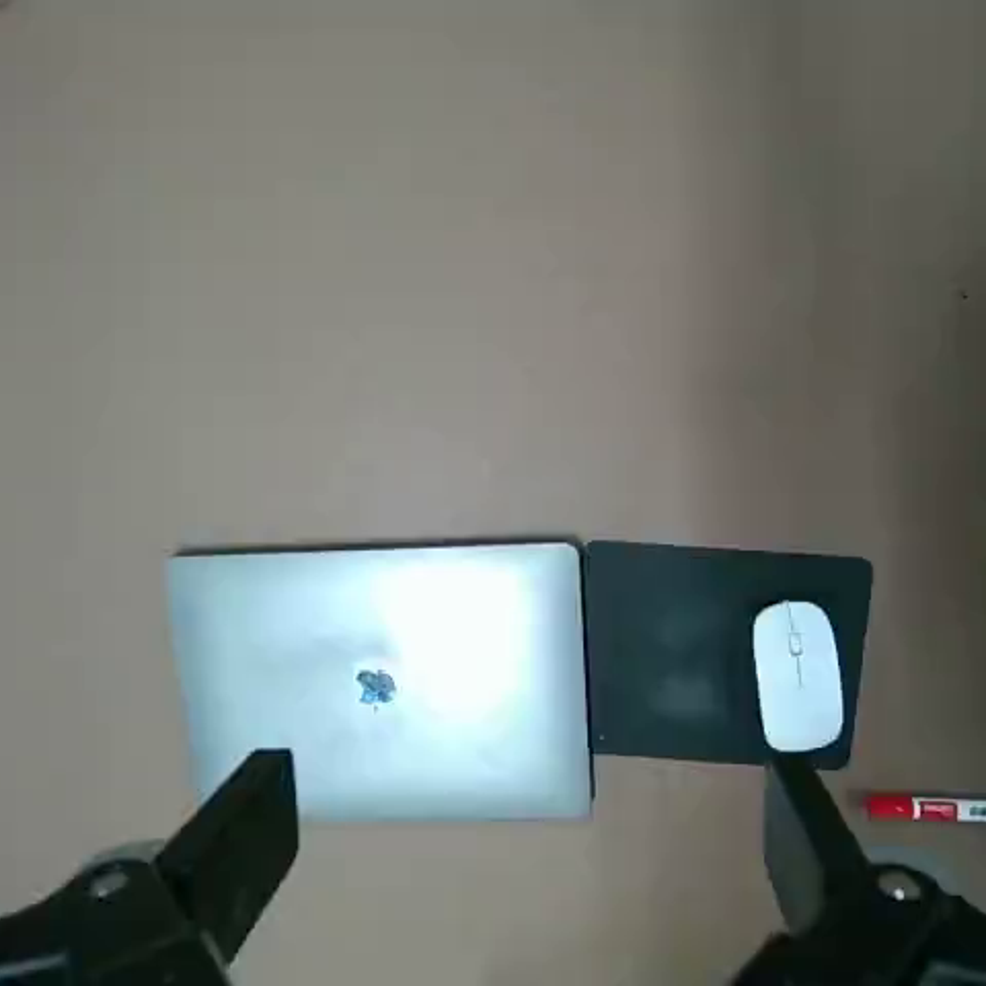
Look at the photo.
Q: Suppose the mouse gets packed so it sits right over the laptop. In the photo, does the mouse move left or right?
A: left
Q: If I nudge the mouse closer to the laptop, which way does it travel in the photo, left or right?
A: left
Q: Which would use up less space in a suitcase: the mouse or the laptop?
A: the mouse
